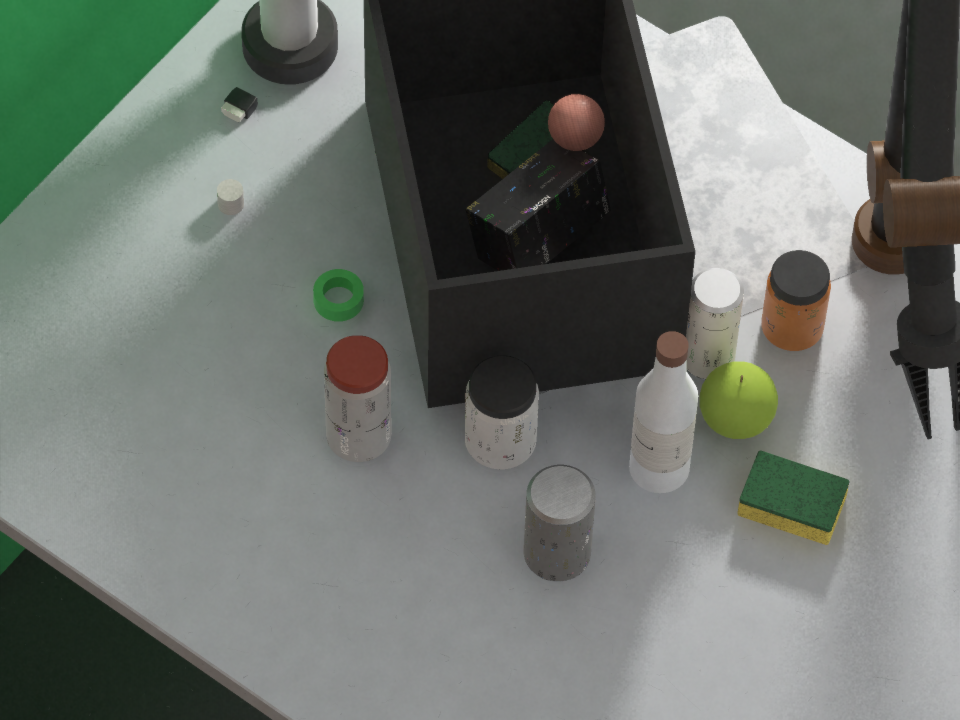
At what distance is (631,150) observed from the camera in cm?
401.8

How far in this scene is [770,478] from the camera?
12.684 feet

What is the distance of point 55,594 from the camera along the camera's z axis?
476.3cm

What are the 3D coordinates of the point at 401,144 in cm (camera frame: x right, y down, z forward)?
(-7.6, -21.0, 383.8)

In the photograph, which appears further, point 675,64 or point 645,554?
point 675,64

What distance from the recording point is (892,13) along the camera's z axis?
455.0cm

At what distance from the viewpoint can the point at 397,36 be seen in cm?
402.7

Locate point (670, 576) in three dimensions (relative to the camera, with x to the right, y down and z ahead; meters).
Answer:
(0.186, 0.211, 3.844)

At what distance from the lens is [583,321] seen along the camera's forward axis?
12.635 ft

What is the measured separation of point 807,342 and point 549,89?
1.344 ft

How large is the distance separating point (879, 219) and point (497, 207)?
0.392 metres

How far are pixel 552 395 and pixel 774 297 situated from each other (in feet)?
0.798

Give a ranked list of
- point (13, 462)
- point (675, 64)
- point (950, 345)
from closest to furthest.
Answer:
point (950, 345), point (13, 462), point (675, 64)

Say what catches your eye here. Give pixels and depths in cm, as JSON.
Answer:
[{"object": "jar", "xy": [501, 412], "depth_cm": 381.0}, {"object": "plug", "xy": [239, 104], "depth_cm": 411.0}]

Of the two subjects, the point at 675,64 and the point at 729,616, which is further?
the point at 675,64

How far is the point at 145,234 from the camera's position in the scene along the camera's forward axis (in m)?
4.043

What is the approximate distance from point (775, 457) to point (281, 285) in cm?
53.9

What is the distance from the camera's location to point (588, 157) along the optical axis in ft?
12.964
